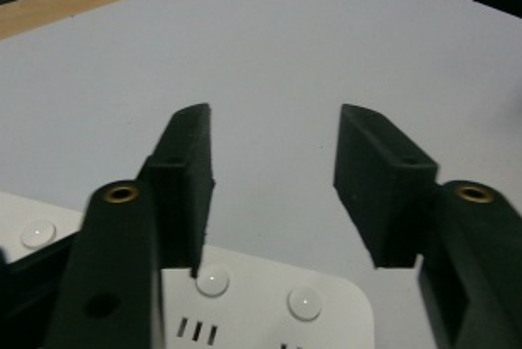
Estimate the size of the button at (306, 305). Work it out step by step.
Actual span ~ 1.5 cm
Edge pixels: (292, 291), (317, 316)
Apparent span = sqrt((317 - 292)**2 + (316 - 291)**2) = 35 px
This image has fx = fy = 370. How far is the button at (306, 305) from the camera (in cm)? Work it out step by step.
Depth = focal length * actual span / apparent span = 370 * 1.5 / 35 = 15.9 cm
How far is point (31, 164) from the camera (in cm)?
23.9
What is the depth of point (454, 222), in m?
0.068
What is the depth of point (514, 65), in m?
0.372
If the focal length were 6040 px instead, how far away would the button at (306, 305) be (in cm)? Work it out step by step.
Depth = focal length * actual span / apparent span = 6040 * 1.5 / 35 = 258.9 cm
